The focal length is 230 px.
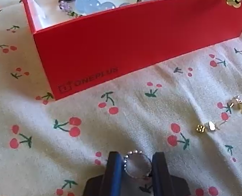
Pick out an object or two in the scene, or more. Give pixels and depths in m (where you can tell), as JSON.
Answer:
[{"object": "red box", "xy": [141, 37], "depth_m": 0.134}, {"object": "silver ring", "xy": [137, 164]}]

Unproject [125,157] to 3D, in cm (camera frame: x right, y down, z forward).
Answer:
(0.2, 3.3, 12.3)

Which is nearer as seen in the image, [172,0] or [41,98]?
[172,0]

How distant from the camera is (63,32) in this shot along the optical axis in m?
0.106

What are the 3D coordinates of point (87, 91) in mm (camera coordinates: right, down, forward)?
(-22, -5, 148)

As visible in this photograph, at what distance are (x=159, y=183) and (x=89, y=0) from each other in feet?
0.393

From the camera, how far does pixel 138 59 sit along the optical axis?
0.491 ft

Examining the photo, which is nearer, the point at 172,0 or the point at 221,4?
the point at 172,0

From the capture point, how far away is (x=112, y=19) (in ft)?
0.375

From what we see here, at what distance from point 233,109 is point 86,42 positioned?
10.9 centimetres

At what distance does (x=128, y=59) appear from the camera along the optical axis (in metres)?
0.145

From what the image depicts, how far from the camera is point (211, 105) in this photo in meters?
0.145

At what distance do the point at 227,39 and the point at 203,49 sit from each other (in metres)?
0.033

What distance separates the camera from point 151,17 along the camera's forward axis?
0.124m

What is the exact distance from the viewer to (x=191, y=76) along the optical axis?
15.4cm

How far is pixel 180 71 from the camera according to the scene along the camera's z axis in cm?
15.6

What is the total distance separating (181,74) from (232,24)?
0.069m

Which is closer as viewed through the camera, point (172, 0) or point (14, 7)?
point (172, 0)
